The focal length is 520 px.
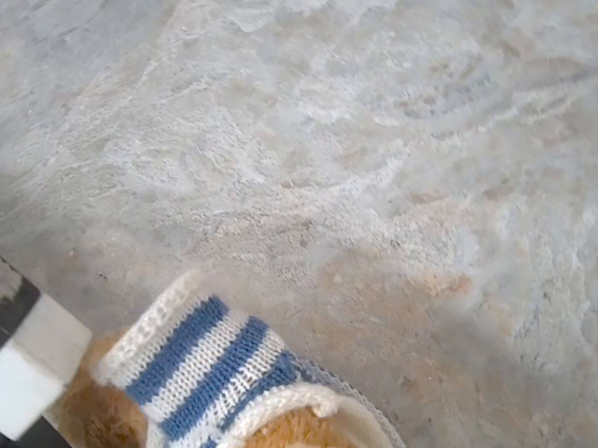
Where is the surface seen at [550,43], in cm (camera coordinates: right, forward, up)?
(16.0, 36.8, 10.3)

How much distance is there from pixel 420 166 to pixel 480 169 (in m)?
0.036

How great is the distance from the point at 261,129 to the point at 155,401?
261 millimetres

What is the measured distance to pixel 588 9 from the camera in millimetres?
373

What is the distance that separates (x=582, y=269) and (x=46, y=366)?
0.274 metres

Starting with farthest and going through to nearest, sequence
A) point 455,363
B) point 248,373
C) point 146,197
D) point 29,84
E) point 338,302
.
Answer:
point 29,84 → point 146,197 → point 338,302 → point 455,363 → point 248,373

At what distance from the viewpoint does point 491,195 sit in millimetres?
327

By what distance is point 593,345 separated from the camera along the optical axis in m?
0.271

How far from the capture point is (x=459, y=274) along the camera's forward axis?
0.308m

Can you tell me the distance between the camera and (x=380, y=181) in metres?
0.352

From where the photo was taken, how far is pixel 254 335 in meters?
0.176

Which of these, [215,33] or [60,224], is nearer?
[60,224]

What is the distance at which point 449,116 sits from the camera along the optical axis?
36.2cm

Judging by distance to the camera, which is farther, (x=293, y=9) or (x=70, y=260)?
(x=293, y=9)

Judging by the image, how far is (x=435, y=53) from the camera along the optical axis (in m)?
0.389

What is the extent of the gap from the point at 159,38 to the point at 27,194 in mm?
167

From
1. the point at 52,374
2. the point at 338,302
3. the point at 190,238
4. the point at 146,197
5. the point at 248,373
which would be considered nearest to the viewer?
the point at 52,374

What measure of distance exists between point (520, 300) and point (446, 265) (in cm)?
4.5

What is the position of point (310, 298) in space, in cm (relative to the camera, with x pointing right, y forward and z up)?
(0.6, 32.6, -4.7)

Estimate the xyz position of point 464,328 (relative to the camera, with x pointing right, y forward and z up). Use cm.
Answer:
(9.3, 29.2, -5.8)

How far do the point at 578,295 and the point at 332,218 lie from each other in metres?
0.150

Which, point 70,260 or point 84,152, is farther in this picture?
point 84,152

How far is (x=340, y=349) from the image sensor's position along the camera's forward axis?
30.4 cm
